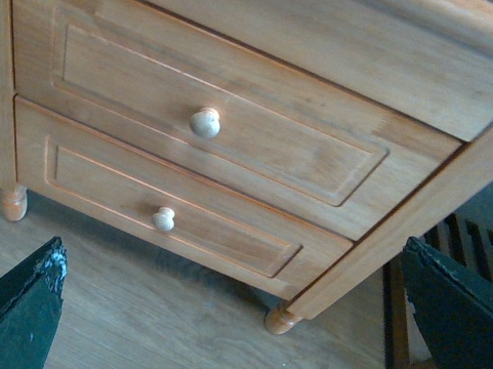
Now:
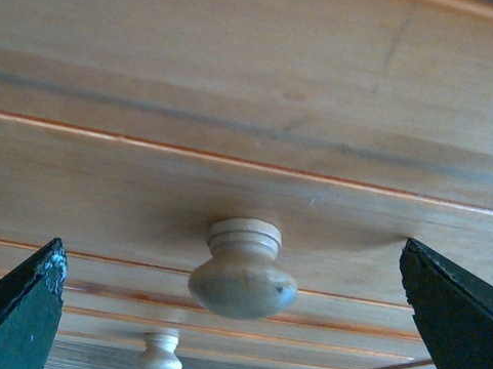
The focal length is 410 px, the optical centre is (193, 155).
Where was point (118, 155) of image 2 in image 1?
[180, 76]
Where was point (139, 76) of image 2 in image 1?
[190, 55]
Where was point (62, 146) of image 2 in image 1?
[167, 71]
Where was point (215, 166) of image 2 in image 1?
[202, 83]
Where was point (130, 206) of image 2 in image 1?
[178, 98]
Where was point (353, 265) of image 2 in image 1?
[242, 137]
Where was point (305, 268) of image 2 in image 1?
[228, 138]
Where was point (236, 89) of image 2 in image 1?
[208, 60]
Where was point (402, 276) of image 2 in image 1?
on the gripper
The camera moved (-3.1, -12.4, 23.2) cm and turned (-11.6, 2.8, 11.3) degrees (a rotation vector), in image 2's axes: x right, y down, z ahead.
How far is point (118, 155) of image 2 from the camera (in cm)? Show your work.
In image 1: (180, 76)
Lens distortion: small
Corrected for the turn = (180, 76) rotated by (11.6, -2.8, -11.3) degrees = (134, -8)
Parallax in y = -8 - 155 = -163 px
Pixels from centre = -8 - 155 = -163 px
Depth = (focal length * move down - pixels from centre * move ahead) / parallax = (410 * (-12.4) - (-163) * 23.2) / (-163) = (-5084 - (-3781.6)) / (-163) = -1302.4 / (-163) = 8.0 cm
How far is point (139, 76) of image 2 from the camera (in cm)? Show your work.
In image 1: (190, 55)
Lens distortion: small
Corrected for the turn = (190, 55) rotated by (11.6, -2.8, -11.3) degrees = (139, -34)
Parallax in y = -34 - 76 = -110 px
Pixels from centre = -34 - 155 = -189 px
Depth = (focal length * move down - pixels from centre * move ahead) / parallax = (410 * (-12.4) - (-189) * 23.2) / (-110) = (-5084 - (-4384.8)) / (-110) = -699.2 / (-110) = 6.4 cm
